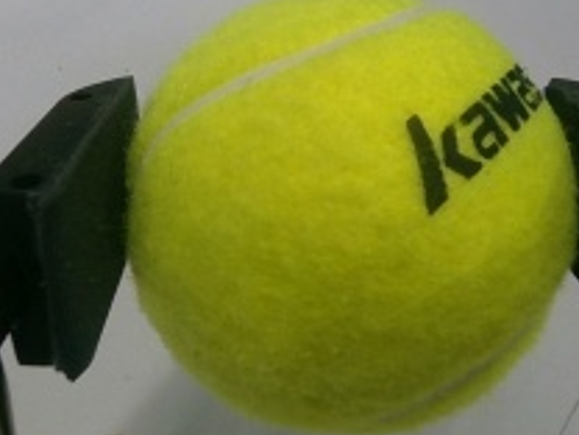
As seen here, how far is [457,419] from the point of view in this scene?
169mm

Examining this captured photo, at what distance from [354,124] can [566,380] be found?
0.138 m

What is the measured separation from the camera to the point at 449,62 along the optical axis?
0.083 meters

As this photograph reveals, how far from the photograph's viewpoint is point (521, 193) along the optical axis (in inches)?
3.22

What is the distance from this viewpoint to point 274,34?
84mm

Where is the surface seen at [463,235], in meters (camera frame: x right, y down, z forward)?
(0.022, 0.002, 0.077)

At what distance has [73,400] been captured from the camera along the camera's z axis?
158 mm

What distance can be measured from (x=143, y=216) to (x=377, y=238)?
37 mm

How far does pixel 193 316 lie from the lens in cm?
8.7

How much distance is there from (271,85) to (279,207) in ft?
0.055

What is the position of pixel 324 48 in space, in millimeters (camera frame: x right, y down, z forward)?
(5, -23, 81)

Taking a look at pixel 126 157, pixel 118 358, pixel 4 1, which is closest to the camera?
pixel 126 157

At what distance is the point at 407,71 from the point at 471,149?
0.013 m

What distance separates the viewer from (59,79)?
195mm

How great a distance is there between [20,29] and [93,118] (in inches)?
5.25

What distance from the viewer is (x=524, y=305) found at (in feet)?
0.274

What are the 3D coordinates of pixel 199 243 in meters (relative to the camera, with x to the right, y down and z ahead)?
(-0.012, 0.003, 0.083)

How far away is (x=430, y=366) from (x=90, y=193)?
0.053 m

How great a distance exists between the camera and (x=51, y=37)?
0.660 feet

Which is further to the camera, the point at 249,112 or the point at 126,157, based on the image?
the point at 126,157

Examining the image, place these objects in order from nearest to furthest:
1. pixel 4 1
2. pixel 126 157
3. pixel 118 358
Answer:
pixel 126 157, pixel 118 358, pixel 4 1

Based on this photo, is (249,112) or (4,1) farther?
(4,1)

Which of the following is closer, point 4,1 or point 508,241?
point 508,241
